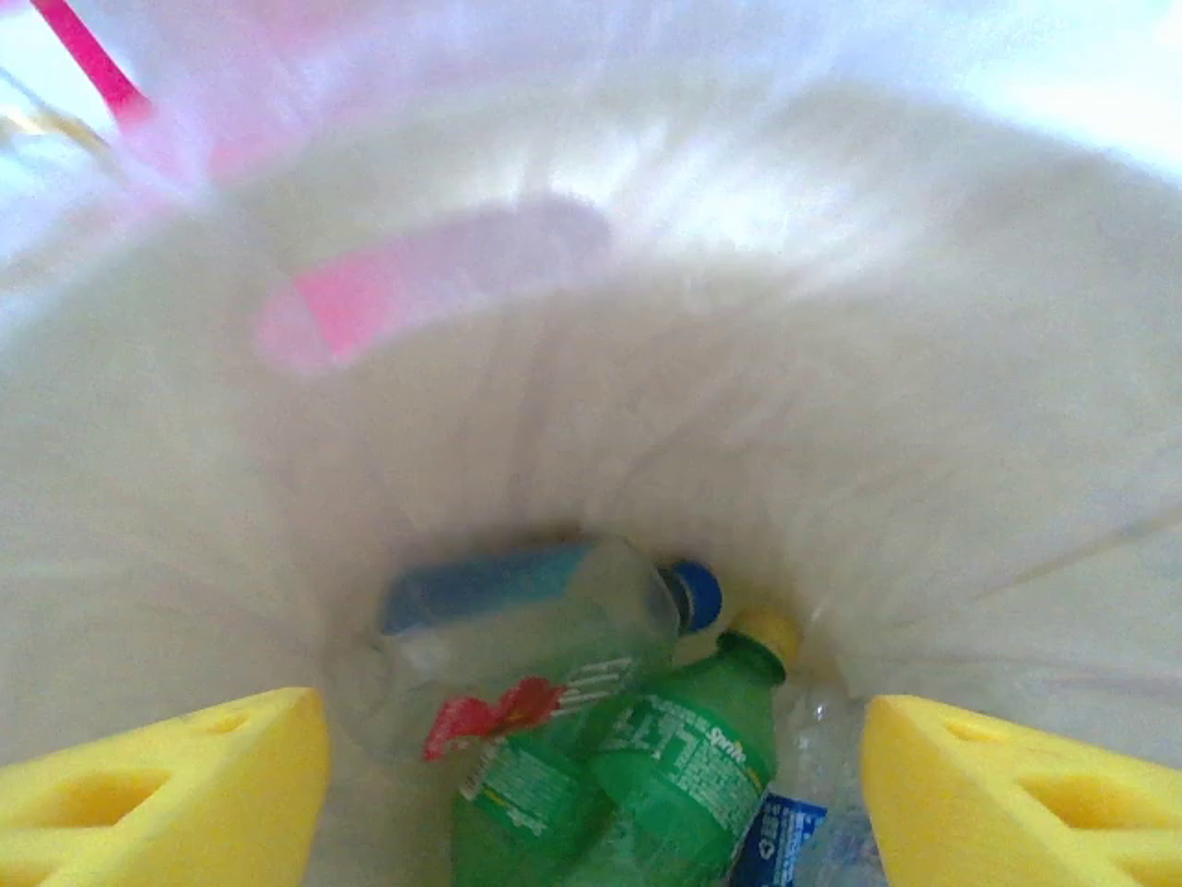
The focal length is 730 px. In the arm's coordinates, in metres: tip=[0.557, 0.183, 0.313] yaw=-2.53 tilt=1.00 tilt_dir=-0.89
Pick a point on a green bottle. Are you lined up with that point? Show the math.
Green bottle: at (647, 769)
Where the gripper would land if lowered straight down: (656, 844)
Error right in the image ~ -0.002 m
Error up in the image ~ 0.023 m
Image right, in the arm's axes = (cos(yaw), sin(yaw)) = (cos(-2.53), sin(-2.53)) = (-0.819, -0.574)
Image up, in the arm's axes = (-sin(yaw), cos(yaw)) = (0.574, -0.819)
Move = error right * image right + error up * image up = -0.002 * (-0.819, -0.574) + 0.023 * (0.574, -0.819) = (0.015, -0.018) m
Goal = tip + move = (0.557, 0.183) + (0.015, -0.018) = (0.572, 0.165) m
Length of the move = sqrt(0.015**2 + (-0.018)**2) = 0.023 m
Lined up (within 0.02 m)? 0.023 >= 0.02, so no
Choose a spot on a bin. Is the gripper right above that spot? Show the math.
Bin: at (554, 370)
Where the gripper would land if lowered straight down: (656, 844)
Error right in the image ~ -0.019 m
Error up in the image ~ 0.111 m
Image right, in the arm's axes = (cos(yaw), sin(yaw)) = (cos(-2.53), sin(-2.53)) = (-0.819, -0.574)
Image up, in the arm's axes = (-sin(yaw), cos(yaw)) = (0.574, -0.819)
Move = error right * image right + error up * image up = -0.019 * (-0.819, -0.574) + 0.111 * (0.574, -0.819) = (0.079, -0.080) m
Goal = tip + move = (0.557, 0.183) + (0.079, -0.080) = (0.636, 0.103) m
Length of the move = sqrt(0.079**2 + (-0.080)**2) = 0.112 m
Lined up (within 0.02 m)? 0.112 >= 0.02, so no
